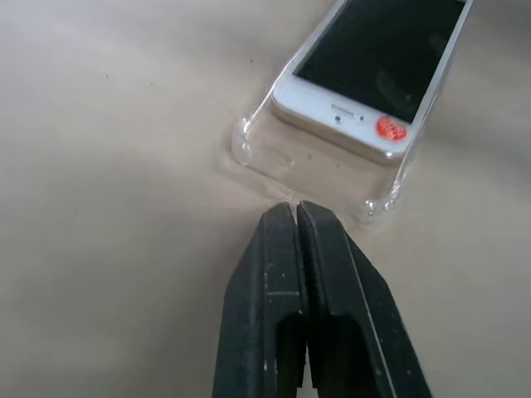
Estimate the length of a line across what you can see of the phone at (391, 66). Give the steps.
Physical size ≈ 5.5 cm
Edges: (315, 32), (439, 88)
Size in the image = √((439 - 315)² + (88 - 32)²) = 136 px
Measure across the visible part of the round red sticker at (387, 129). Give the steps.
Physical size ≈ 1.0 cm
Edges: (377, 123), (403, 138)
Size in the image = √((403 - 377)² + (138 - 123)²) = 30 px
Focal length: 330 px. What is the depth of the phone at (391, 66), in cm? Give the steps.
Depth = focal length × physical size / size in the image = 330 × 5.5 / 136 = 13.3 cm
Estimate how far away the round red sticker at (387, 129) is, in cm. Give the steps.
Depth = focal length × physical size / size in the image = 330 × 1.0 / 30 = 11.0 cm
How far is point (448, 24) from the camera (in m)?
0.143
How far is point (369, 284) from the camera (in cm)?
6.2
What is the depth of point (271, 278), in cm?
6.1
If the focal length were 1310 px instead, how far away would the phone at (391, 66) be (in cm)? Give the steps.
Depth = focal length × physical size / size in the image = 1310 × 5.5 / 136 = 53.0 cm
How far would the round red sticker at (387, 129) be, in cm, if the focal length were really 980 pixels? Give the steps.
Depth = focal length × physical size / size in the image = 980 × 1.0 / 30 = 32.7 cm
